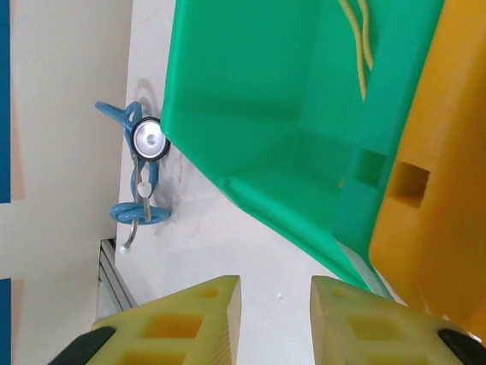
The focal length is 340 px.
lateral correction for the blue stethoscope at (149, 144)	Left
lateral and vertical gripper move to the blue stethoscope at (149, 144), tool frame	0.131 m left and 0.058 m down
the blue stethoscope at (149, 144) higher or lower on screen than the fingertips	Higher
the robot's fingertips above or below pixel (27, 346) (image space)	Above
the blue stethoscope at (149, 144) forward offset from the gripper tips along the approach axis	0.253 m
